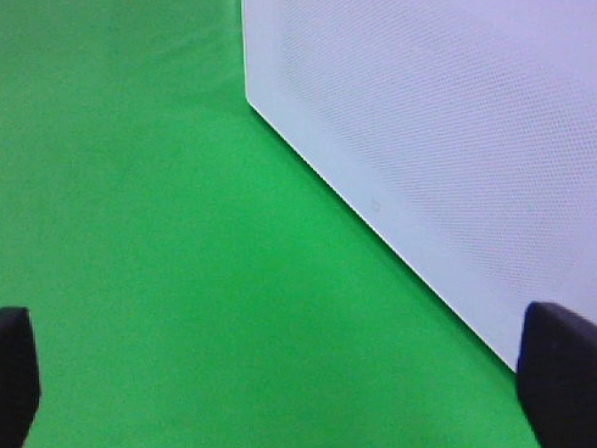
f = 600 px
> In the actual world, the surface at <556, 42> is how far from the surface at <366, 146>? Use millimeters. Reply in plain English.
The distance of the surface at <556, 42> from the surface at <366, 146> is about 163 mm.
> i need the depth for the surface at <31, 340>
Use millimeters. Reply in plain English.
In this image, the depth of the surface at <31, 340> is roughly 118 mm.
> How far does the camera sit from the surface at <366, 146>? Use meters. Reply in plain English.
The surface at <366, 146> lies at roughly 0.389 m from the camera.
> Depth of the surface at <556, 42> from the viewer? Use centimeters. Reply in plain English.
The z-distance from the camera to the surface at <556, 42> is 23.7 cm.
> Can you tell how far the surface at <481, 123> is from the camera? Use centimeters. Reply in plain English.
From the viewpoint of this photo, the surface at <481, 123> is 29.2 cm away.
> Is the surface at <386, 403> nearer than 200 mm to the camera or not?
no
